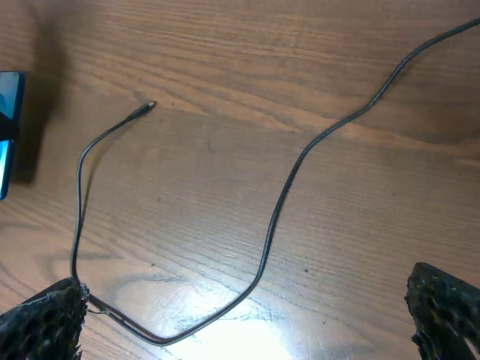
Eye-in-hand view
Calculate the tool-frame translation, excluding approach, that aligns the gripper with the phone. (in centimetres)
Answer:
28.6 centimetres left, 1.1 centimetres up
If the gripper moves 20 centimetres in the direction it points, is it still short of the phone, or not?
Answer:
yes
